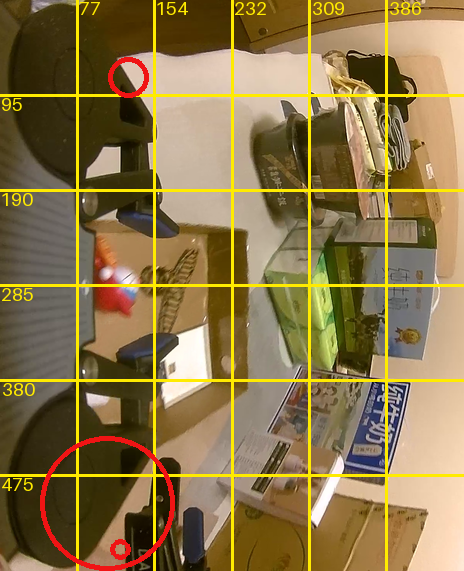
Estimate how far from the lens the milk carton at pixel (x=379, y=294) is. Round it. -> It's 47 cm away.
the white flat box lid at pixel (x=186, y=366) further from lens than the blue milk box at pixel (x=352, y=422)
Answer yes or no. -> no
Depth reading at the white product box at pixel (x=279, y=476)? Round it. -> Approximately 40 cm.
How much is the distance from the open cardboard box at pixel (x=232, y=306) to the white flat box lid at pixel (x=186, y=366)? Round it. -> I'd say 10 cm.
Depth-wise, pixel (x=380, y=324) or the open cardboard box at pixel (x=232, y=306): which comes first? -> That would be the open cardboard box at pixel (x=232, y=306).
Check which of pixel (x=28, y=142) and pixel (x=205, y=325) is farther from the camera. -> Pixel (x=205, y=325) is more distant.
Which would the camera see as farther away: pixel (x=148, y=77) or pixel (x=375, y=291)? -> The more distant is pixel (x=375, y=291).
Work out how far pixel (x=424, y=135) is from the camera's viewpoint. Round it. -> About 102 cm.
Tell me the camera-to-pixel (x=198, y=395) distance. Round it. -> It's about 35 cm away.
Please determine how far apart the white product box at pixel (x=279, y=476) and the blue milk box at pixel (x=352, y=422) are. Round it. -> approx 20 cm
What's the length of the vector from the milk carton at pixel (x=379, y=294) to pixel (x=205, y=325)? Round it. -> The distance is about 31 cm.
